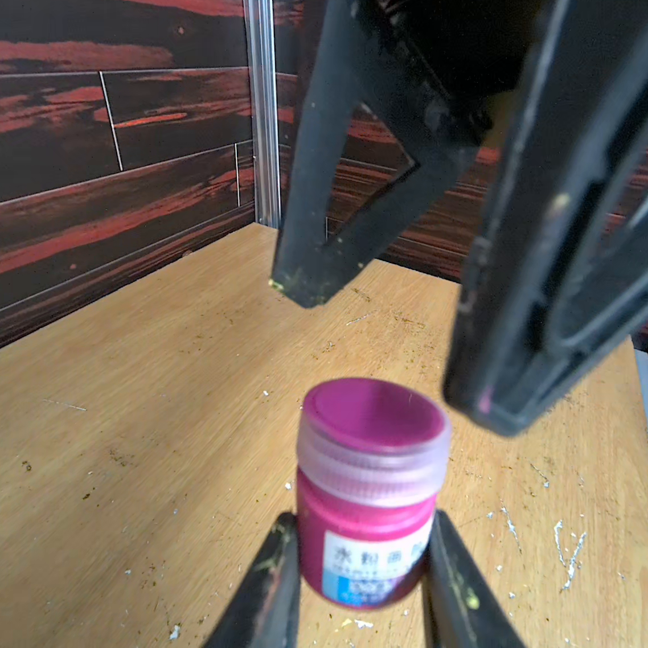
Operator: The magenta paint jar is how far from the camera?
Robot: 70 mm
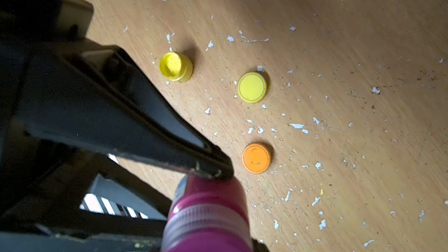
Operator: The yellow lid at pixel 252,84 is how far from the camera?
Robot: 279 mm
